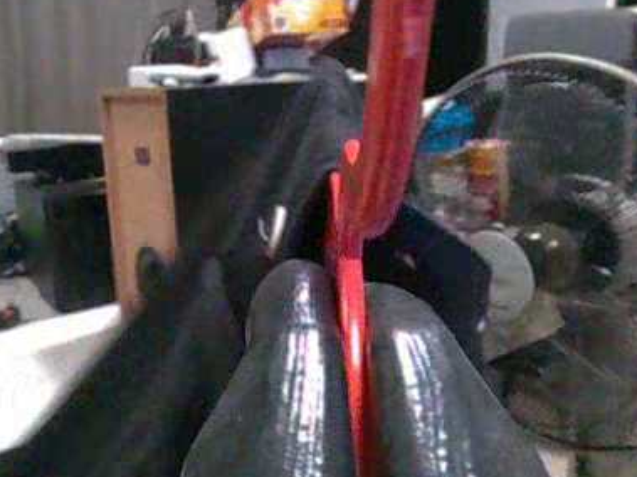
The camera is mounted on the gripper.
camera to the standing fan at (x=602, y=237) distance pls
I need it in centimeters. 71.3 cm
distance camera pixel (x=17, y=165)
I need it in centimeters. 106.9 cm
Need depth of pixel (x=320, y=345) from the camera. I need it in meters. 0.070 m
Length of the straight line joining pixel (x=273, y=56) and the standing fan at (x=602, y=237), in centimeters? 45.5 cm
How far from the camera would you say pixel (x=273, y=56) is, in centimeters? 88.1 cm
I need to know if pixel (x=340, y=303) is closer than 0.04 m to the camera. No
